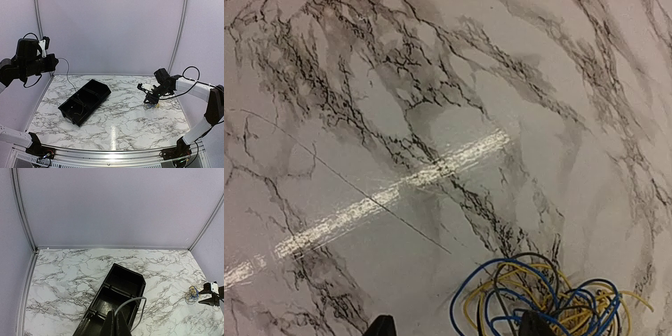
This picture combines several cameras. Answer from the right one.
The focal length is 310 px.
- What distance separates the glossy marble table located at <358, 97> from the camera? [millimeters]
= 204
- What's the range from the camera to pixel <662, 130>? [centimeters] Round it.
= 24
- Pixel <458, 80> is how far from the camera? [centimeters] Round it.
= 21
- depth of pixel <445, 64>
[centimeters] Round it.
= 21
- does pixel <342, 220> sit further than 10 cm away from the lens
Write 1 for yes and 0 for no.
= 1
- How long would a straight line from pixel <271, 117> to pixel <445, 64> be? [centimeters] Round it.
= 13
